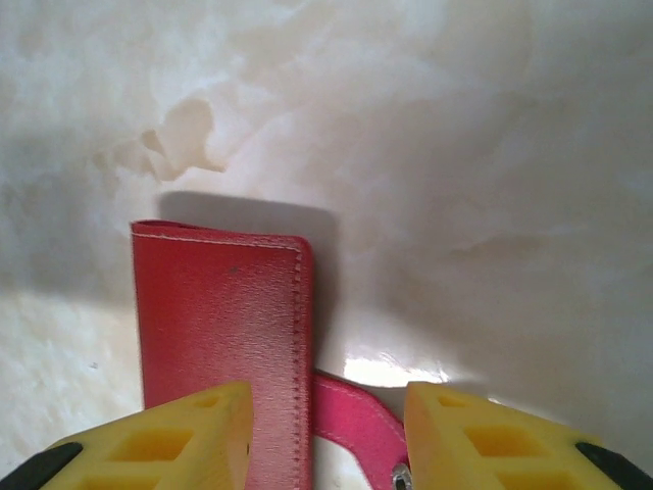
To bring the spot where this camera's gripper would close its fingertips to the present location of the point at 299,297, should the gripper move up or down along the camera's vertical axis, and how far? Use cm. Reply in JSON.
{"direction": "up", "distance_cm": 2.2}

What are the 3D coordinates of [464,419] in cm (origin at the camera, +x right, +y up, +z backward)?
(2.5, -3.0, -7.1)

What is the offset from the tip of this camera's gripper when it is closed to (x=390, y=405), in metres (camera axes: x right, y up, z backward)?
(0.018, -0.010, -0.023)

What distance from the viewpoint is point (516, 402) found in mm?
98

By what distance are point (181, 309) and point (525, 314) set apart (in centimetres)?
10.5

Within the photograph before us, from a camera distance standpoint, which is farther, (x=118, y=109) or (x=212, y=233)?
(x=118, y=109)

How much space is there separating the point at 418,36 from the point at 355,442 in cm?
11.5

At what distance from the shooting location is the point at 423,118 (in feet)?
0.328

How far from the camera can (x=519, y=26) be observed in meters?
0.086

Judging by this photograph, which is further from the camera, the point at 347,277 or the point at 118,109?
the point at 118,109

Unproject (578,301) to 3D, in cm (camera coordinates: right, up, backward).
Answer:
(5.6, -1.2, -8.8)

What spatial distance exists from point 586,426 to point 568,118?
69 millimetres

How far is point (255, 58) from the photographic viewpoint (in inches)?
4.86

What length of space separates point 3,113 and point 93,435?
0.223 meters

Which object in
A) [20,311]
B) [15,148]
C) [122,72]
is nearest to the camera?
[122,72]

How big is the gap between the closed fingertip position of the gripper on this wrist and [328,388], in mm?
30

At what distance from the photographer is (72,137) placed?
0.596 feet

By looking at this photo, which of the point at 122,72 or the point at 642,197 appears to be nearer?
the point at 642,197

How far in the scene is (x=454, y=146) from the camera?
0.097 m

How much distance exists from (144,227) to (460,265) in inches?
4.02

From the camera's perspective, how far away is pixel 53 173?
19.5cm

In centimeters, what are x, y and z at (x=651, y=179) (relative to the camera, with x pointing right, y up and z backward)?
(6.4, 1.4, -7.9)

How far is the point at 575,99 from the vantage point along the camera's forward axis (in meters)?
0.083

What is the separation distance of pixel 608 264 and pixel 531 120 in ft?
0.115

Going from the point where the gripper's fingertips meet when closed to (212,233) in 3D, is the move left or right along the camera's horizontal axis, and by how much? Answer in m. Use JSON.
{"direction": "left", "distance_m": 0.036}

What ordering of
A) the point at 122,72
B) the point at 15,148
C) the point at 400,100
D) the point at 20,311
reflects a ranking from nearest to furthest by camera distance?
the point at 400,100, the point at 122,72, the point at 15,148, the point at 20,311

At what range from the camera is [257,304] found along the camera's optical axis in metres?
0.120
